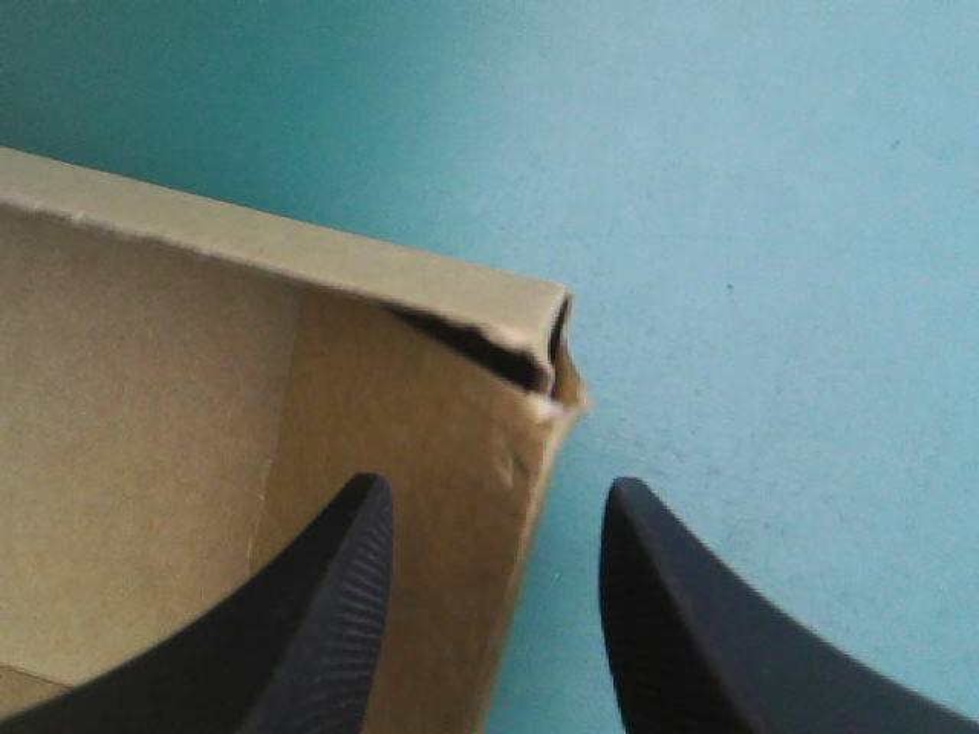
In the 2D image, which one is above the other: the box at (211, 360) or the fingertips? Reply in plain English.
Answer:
In the 2D image, the box at (211, 360) is above the fingertips.
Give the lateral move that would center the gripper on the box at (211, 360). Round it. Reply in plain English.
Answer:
The arm's lateral step to align the jaws with the box at (211, 360) is 4 inches left.
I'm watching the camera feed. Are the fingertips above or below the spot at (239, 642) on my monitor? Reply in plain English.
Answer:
In the 2D image, the fingertips are above the spot at (239, 642).
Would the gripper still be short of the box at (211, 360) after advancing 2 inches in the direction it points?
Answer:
yes
